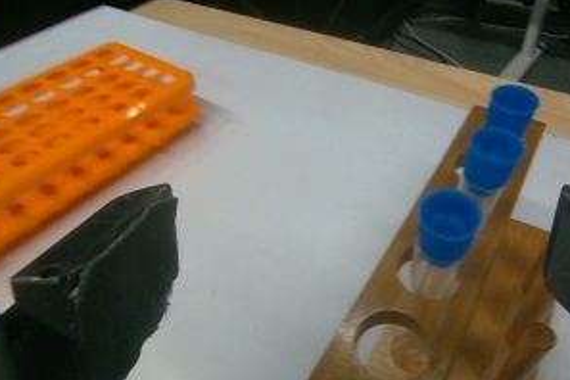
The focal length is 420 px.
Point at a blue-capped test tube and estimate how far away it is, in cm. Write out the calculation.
Pixel: (450, 215)
Opposite edges: (416, 240), (468, 247)
Span in pixels = √((468 − 416)² + (247 − 240)²) = 52 px
Actual span ≈ 1.3 cm
Distance from the camera = focal length × actual span / span in pixels = 420 × 1.3 / 52 = 10.5 cm
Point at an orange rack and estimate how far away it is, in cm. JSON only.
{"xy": [31, 146], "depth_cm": 27.7}
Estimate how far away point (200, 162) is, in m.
0.328
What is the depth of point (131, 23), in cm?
53.8
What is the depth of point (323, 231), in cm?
26.8
